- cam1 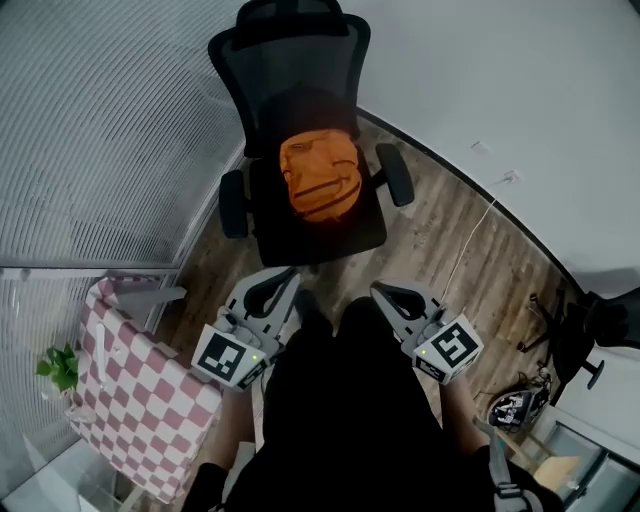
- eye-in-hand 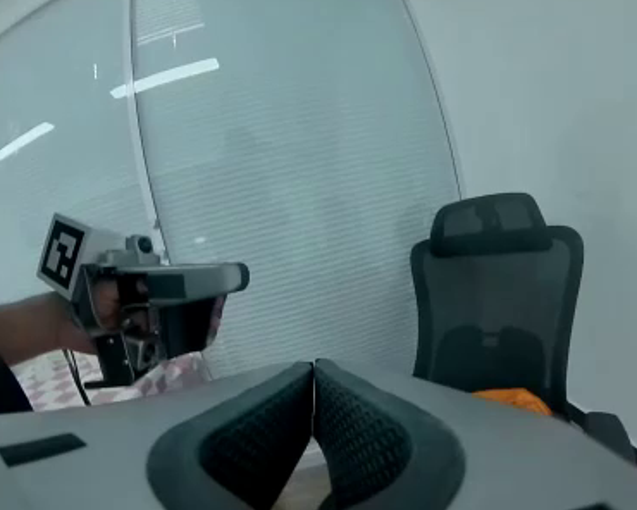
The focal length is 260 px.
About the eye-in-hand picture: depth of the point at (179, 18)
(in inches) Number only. 26.3
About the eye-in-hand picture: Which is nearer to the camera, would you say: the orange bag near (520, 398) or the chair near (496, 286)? orange bag
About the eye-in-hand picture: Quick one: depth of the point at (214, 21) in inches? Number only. 27.4
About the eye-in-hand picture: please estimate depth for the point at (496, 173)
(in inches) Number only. 31.6
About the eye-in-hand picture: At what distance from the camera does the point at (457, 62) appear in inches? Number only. 30.4
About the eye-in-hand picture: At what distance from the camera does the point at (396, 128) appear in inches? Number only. 34.7
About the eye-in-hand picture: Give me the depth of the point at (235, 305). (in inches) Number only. 34.4
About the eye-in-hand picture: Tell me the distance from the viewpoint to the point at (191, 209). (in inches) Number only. 31.5
